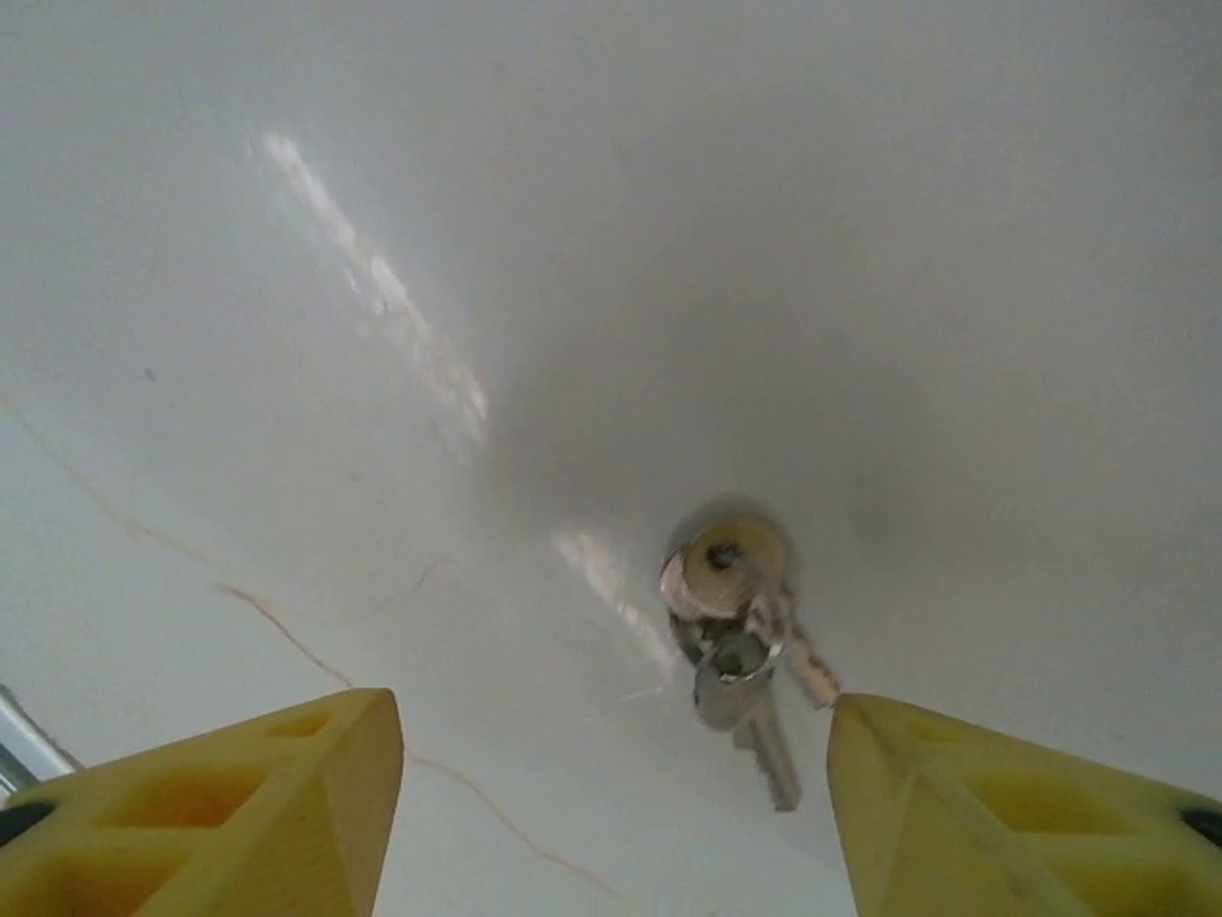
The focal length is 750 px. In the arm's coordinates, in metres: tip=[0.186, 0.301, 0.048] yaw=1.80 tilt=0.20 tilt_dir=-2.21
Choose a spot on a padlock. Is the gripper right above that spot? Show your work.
Padlock: at (722, 568)
Where the gripper would land: (643, 595)
Error right in the image ≈ 0.013 m
Error up in the image ≈ 0.008 m
Image right, in the arm's axes = (cos(yaw), sin(yaw)) = (cos(1.80), sin(1.80)) = (-0.227, 0.974)
Image up, in the arm's axes = (-sin(yaw), cos(yaw)) = (-0.974, -0.227)
Move = error right · image right + error up · image up = 0.013 · (-0.227, 0.974) + 0.008 · (-0.974, -0.227) = (-0.011, 0.011) m
Target = tip + move = (0.186, 0.301) + (-0.011, 0.011) = (0.175, 0.312) m
Distance to move = √((-0.011)² + 0.011²) = 0.016 m
Lined up (within 0.02 m)? 0.016 < 0.02, so yes
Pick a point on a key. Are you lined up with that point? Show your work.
Key: at (768, 742)
Where the gripper would land: (643, 595)
Error right in the image ≈ 0.022 m
Error up in the image ≈ -0.028 m
Image right, in the arm's axes = (cos(yaw), sin(yaw)) = (cos(1.80), sin(1.80)) = (-0.227, 0.974)
Image up, in the arm's axes = (-sin(yaw), cos(yaw)) = (-0.974, -0.227)
Move = error right · image right + error up · image up = 0.022 · (-0.227, 0.974) + (-0.028) · (-0.974, -0.227) = (0.022, 0.028) m
Target = tip + move = (0.186, 0.301) + (0.022, 0.028) = (0.208, 0.329) m
Distance to move = √(0.022² + 0.028²) = 0.036 m
Lined up (within 0.02 m)? 0.036 ≥ 0.02, so no
